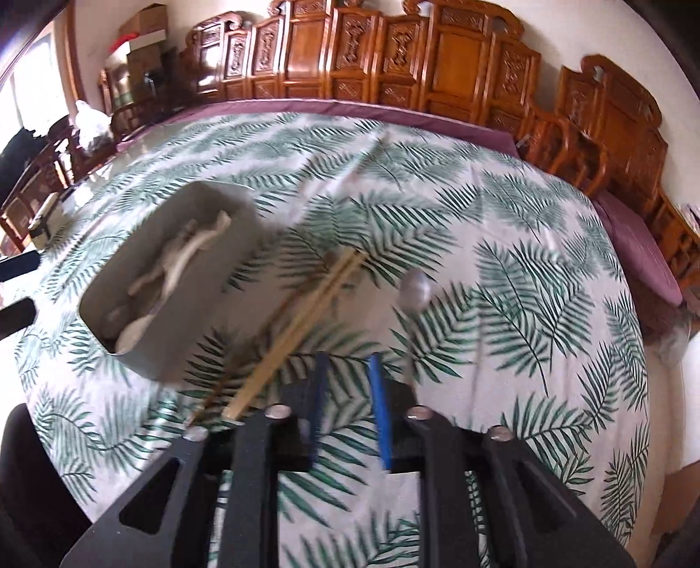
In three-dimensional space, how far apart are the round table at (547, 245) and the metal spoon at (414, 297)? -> 233 millimeters
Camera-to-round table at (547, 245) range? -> 294 millimeters
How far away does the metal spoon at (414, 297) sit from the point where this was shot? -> 240 millimeters
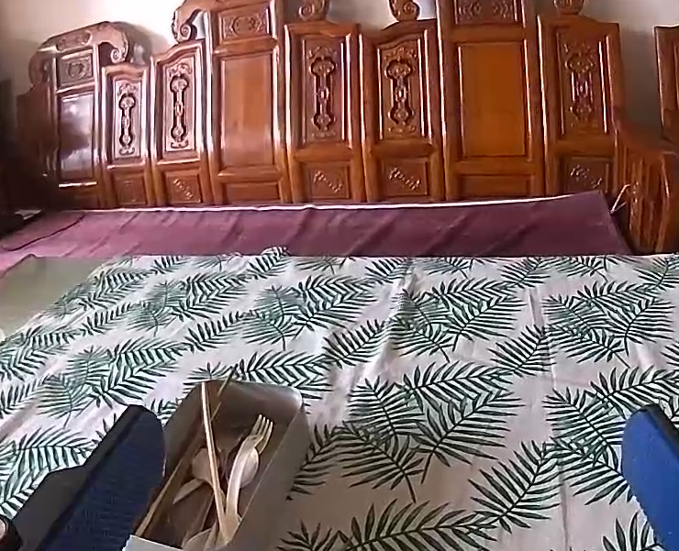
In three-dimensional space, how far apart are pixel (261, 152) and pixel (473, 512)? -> 1370 millimeters
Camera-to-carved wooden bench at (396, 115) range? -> 1489 millimeters
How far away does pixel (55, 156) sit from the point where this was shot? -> 1915 millimeters
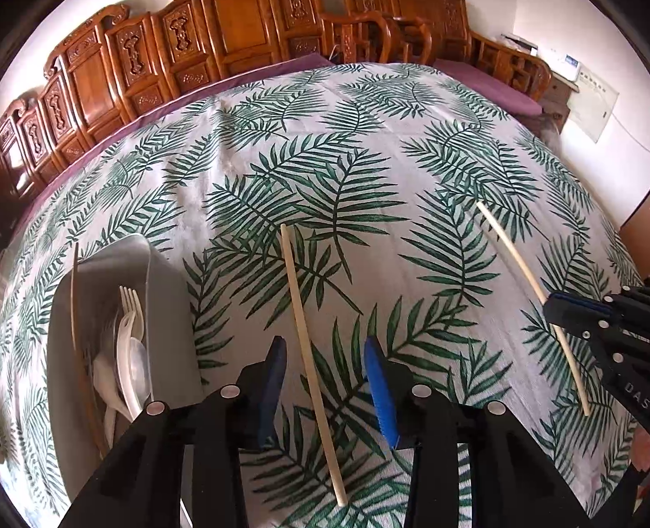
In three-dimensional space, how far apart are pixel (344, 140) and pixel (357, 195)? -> 90 millimeters
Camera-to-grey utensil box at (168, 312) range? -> 131 millimeters
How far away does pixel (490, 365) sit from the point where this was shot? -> 132 millimeters
